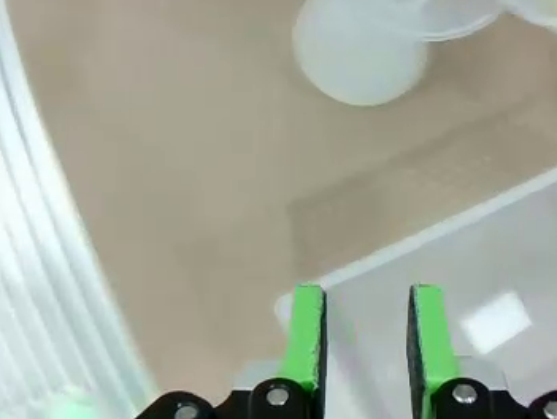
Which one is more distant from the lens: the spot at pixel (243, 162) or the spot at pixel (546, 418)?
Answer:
The spot at pixel (243, 162)
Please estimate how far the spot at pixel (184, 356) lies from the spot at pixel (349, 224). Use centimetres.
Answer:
17.1 centimeters
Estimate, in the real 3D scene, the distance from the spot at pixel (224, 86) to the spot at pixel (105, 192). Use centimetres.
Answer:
12.8 centimeters
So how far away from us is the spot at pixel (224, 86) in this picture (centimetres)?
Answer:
44.5 centimeters
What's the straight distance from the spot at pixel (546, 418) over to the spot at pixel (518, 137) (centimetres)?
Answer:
38.7 centimeters
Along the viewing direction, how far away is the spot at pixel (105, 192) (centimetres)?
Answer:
45.3 centimeters
